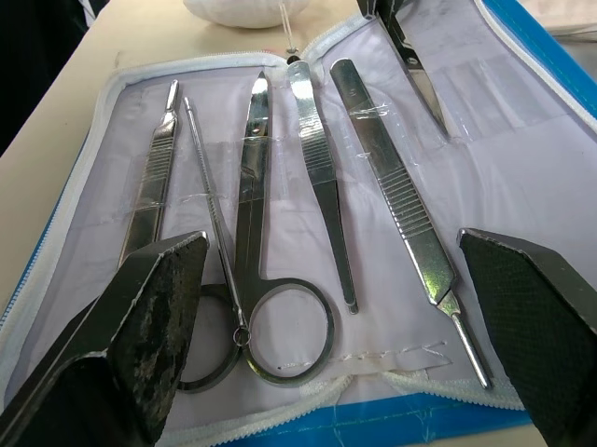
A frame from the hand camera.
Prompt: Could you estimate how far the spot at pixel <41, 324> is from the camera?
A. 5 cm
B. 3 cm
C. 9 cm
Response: C. 9 cm

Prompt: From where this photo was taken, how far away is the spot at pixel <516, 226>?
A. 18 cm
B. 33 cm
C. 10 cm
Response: C. 10 cm

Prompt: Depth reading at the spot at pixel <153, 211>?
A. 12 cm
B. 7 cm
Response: A. 12 cm

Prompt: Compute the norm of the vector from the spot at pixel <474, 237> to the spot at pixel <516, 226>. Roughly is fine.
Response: 2 cm

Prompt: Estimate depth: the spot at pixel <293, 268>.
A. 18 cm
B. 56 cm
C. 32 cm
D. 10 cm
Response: D. 10 cm

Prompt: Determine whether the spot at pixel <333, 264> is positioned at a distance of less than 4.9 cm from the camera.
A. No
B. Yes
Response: A. No

